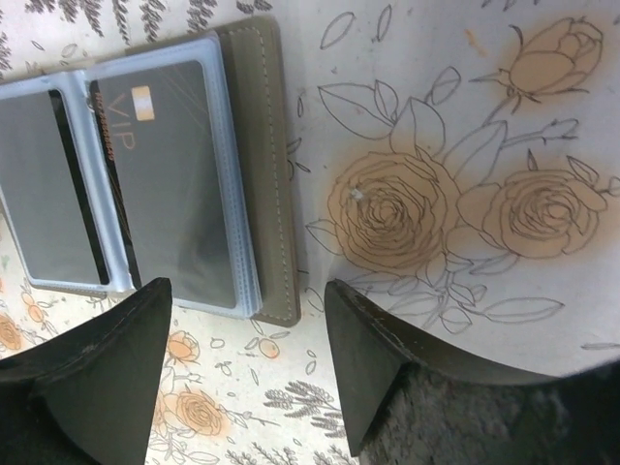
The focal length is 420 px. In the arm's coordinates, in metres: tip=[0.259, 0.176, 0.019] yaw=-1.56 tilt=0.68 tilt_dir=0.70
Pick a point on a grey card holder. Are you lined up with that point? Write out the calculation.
Grey card holder: at (250, 39)
Going straight down, the gripper lands at: (247, 288)
Gap right in the image ≈ -0.004 m
Gap up in the image ≈ 0.082 m
Image right, in the arm's axes = (cos(yaw), sin(yaw)) = (cos(-1.56), sin(-1.56)) = (0.011, -1.000)
Image up, in the arm's axes = (-sin(yaw), cos(yaw)) = (1.000, 0.011)
Move = gap right × image right + gap up × image up = -0.004 × (0.011, -1.000) + 0.082 × (1.000, 0.011) = (0.082, 0.005) m
New position = tip + move = (0.259, 0.176) + (0.082, 0.005) = (0.341, 0.181) m
Length of the move = √(0.082² + 0.005²) = 0.082 m
Lined up (within 0.02 m)? 0.082 ≥ 0.02, so no
